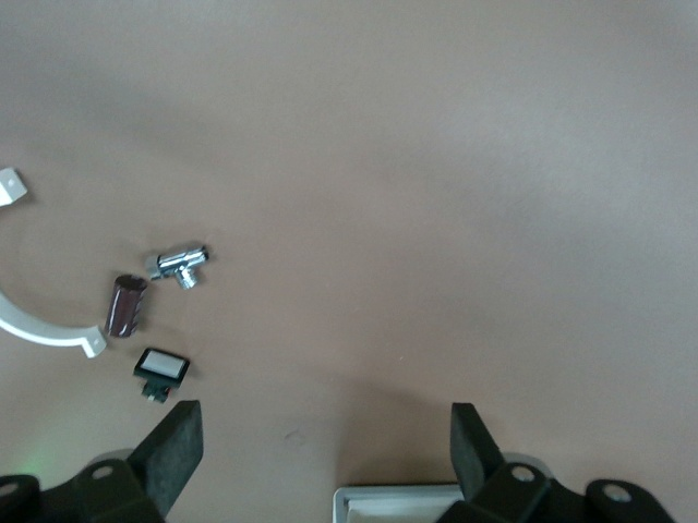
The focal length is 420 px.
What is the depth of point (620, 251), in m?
0.447
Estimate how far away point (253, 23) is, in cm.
34.3
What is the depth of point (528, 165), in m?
0.403
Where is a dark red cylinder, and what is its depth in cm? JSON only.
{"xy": [127, 306], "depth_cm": 42.1}
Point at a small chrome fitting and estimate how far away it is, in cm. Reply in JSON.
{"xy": [180, 263], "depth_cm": 40.9}
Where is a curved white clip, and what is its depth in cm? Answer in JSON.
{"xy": [44, 328], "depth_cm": 44.5}
